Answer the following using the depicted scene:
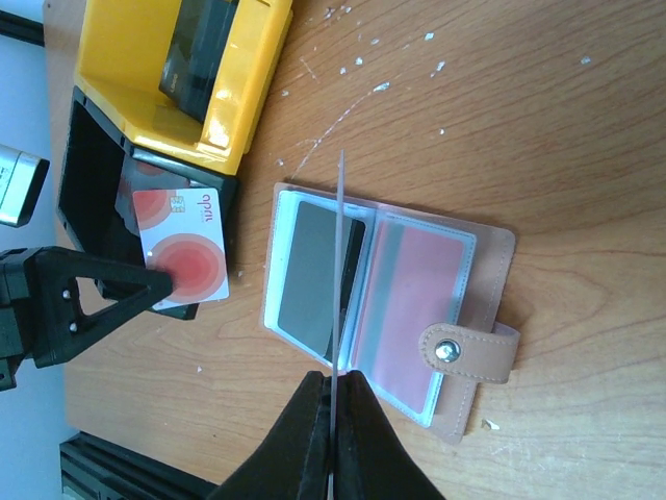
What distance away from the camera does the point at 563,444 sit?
0.17 m

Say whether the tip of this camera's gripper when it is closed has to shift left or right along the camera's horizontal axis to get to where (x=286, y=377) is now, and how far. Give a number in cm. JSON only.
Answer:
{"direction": "left", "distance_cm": 3.3}

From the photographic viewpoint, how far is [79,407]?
0.58 meters

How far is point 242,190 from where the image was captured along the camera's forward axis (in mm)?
311

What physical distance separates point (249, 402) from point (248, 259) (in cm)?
10.9

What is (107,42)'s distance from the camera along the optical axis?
329 millimetres

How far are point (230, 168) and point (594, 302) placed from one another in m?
0.22

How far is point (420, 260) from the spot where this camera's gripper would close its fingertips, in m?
0.11

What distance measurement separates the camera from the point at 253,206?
30.3 cm

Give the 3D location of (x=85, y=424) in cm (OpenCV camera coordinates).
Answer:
(-34.7, 24.8, 56.7)

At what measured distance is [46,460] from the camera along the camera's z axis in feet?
2.15

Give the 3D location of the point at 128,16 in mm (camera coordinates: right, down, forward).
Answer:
(-166, -188, 327)

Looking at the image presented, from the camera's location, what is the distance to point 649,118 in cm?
14.6

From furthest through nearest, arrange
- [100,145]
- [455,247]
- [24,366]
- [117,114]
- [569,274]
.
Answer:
[24,366] → [100,145] → [117,114] → [455,247] → [569,274]

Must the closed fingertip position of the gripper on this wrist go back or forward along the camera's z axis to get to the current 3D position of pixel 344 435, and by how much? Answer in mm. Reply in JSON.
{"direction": "back", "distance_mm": 32}

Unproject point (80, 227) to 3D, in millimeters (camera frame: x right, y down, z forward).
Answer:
(-233, -19, 373)

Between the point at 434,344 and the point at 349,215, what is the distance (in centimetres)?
8.9

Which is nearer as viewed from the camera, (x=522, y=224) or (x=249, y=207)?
(x=522, y=224)

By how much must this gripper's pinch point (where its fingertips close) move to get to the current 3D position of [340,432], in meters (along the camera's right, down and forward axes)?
(0.000, -0.003, -0.031)

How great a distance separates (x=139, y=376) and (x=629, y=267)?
453 mm

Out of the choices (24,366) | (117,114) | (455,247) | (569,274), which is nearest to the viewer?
(569,274)

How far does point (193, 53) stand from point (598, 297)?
1.084 ft

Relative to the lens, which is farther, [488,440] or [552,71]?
[488,440]

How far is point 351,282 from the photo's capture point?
0.23 m

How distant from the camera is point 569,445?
16.5 cm

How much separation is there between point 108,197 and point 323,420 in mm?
393

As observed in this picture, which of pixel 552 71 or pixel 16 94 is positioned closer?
pixel 552 71
